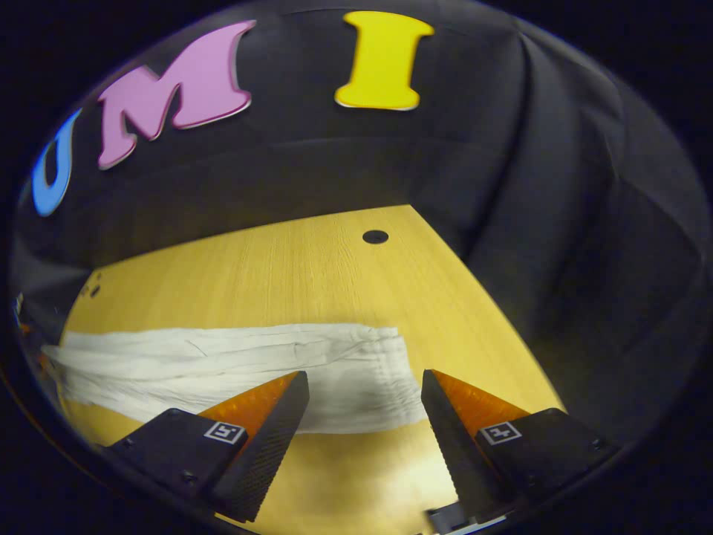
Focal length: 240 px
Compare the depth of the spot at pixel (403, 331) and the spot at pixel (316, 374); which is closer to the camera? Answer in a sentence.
That's the spot at pixel (316, 374).

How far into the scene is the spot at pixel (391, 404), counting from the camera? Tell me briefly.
Somewhere near 0.222m.

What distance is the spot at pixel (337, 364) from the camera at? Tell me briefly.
Approximately 0.265m.

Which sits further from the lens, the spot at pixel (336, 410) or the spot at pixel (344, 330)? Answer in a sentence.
It's the spot at pixel (344, 330).

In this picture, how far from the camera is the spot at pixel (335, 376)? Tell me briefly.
Roughly 0.252m.

